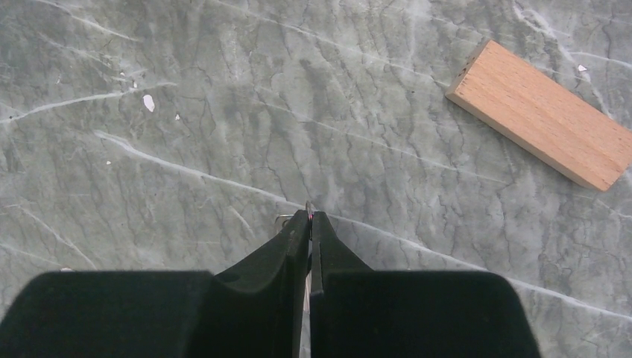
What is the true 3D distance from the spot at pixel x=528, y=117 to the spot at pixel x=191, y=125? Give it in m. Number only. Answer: 0.147
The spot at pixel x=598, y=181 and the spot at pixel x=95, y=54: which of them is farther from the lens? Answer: spot at pixel x=95, y=54
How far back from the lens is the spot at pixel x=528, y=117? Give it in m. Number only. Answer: 0.128
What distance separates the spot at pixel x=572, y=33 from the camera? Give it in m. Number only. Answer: 0.134
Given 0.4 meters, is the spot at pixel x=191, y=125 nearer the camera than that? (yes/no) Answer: yes
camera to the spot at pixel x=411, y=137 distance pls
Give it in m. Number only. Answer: 0.147
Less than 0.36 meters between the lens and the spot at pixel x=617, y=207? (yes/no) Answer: yes
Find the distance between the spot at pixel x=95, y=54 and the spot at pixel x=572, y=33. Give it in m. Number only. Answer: 0.214
